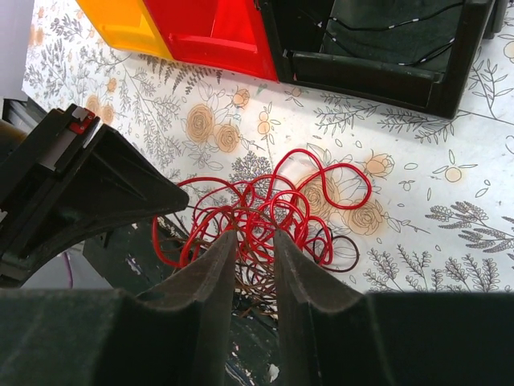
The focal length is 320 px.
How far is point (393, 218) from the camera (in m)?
0.22
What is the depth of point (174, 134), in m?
0.35
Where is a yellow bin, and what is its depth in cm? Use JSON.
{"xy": [138, 36], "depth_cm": 30.8}
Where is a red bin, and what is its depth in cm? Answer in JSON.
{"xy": [204, 24], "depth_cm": 29.3}
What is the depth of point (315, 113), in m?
0.25
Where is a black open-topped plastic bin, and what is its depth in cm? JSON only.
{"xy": [331, 64], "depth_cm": 19.6}
